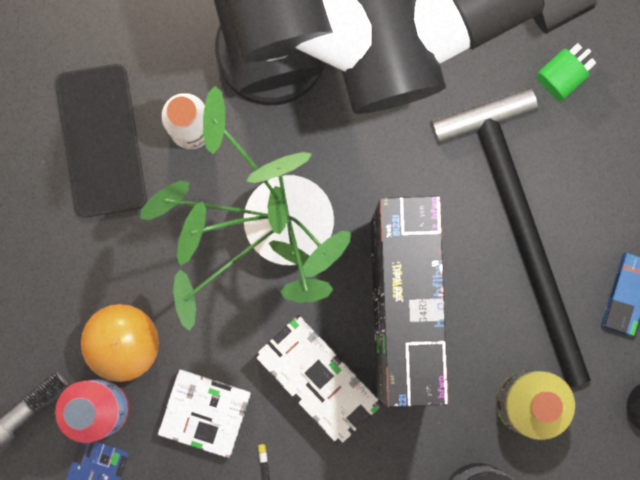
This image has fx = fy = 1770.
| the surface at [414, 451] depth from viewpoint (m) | 1.86 |
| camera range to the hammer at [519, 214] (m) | 1.85 |
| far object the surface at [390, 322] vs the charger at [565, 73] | charger at [565, 73] |
